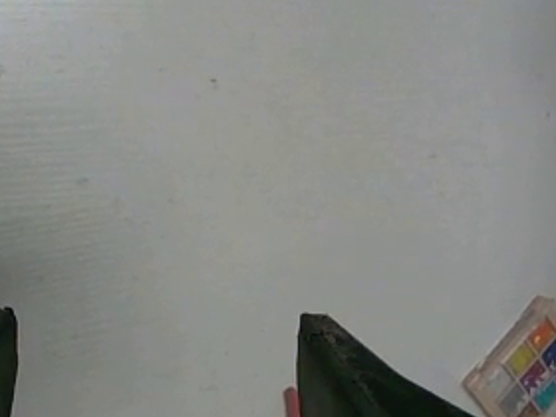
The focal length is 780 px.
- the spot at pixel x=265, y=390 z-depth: 15.1 in
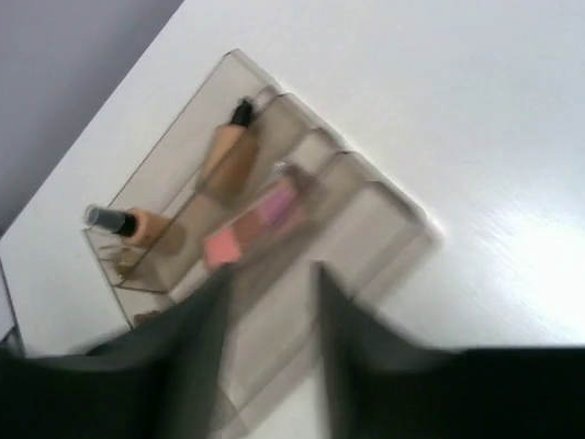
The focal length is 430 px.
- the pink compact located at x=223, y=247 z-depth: 15.9 in
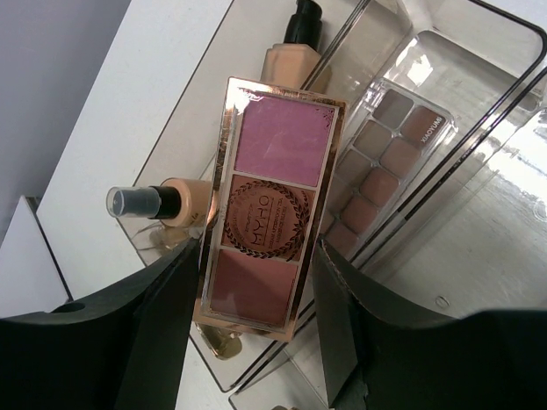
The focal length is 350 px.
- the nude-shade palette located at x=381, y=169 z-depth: 8.4 in
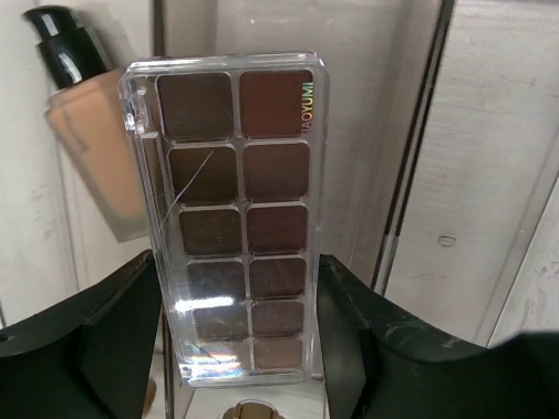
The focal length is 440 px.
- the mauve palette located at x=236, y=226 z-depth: 5.1 in
